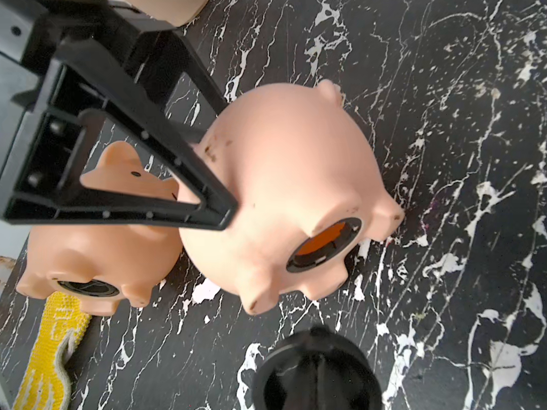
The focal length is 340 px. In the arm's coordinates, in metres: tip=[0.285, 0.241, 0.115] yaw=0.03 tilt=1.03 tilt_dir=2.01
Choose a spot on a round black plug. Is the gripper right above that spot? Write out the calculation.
Round black plug: at (369, 384)
Spot straight below the gripper: (322, 375)
Gap right in the image ≈ 0.018 m
Gap up in the image ≈ -0.001 m
Image right, in the arm's axes = (cos(yaw), sin(yaw)) = (cos(0.03), sin(0.03)) = (1.000, 0.030)
Image up, in the arm's axes = (-sin(yaw), cos(yaw)) = (-0.030, 1.000)
Move = gap right × image right + gap up × image up = 0.018 × (1.000, 0.030) + (-0.001) × (-0.030, 1.000) = (0.018, 0.000) m
Goal = tip + move = (0.285, 0.241) + (0.018, 0.000) = (0.303, 0.241) m
Length of the move = √(0.018² + 0.000²) = 0.018 m
Lined up (within 0.02 m)? 0.018 < 0.02, so yes
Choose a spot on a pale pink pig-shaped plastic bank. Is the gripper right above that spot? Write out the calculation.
Pale pink pig-shaped plastic bank: at (284, 188)
Spot straight below the gripper: (322, 375)
Gap right in the image ≈ -0.025 m
Gap up in the image ≈ 0.063 m
Image right, in the arm's axes = (cos(yaw), sin(yaw)) = (cos(0.03), sin(0.03)) = (1.000, 0.030)
Image up, in the arm's axes = (-sin(yaw), cos(yaw)) = (-0.030, 1.000)
Move = gap right × image right + gap up × image up = -0.025 × (1.000, 0.030) + 0.063 × (-0.030, 1.000) = (-0.027, 0.062) m
Goal = tip + move = (0.285, 0.241) + (-0.027, 0.062) = (0.258, 0.303) m
Length of the move = √((-0.027)² + 0.062²) = 0.068 m
Lined up (within 0.02 m)? 0.068 ≥ 0.02, so no
